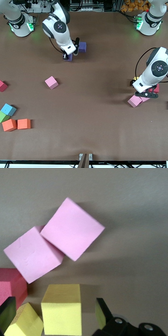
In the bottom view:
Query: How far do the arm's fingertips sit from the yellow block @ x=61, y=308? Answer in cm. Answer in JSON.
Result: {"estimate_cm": 4.6}
